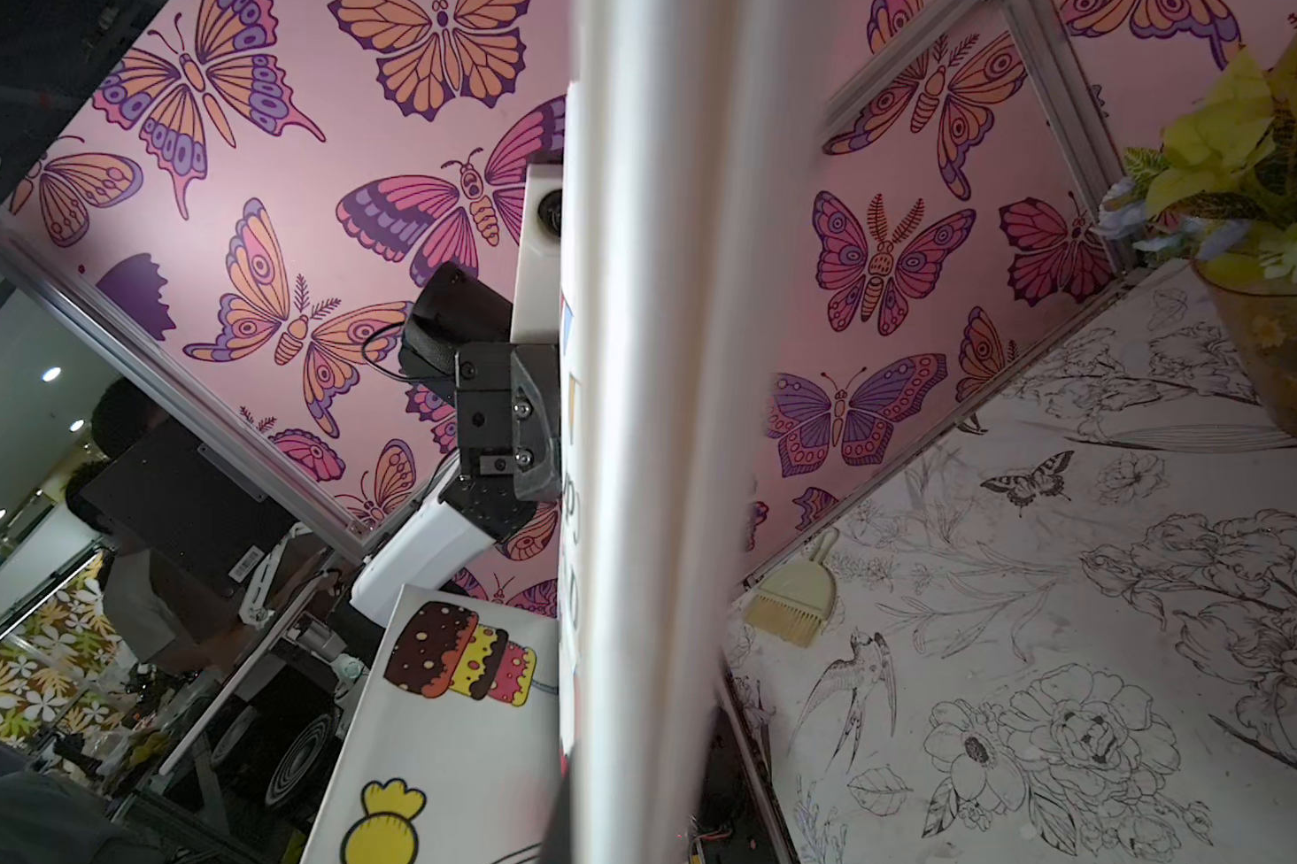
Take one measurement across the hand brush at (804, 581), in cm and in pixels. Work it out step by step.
Physical span ≈ 15.3 cm
Opposite edges: (774, 634), (835, 530)
Span in pixels = √((835 − 774)² + (634 − 530)²) = 121 px
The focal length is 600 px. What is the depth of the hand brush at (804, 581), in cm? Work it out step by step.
Distance = focal length × physical span / span in pixels = 600 × 15.3 / 121 = 75.9 cm
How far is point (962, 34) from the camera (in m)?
0.682
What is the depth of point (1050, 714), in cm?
49.3
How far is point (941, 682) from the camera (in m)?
0.570
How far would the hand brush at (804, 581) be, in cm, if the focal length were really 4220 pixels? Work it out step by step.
Distance = focal length × physical span / span in pixels = 4220 × 15.3 / 121 = 533.6 cm
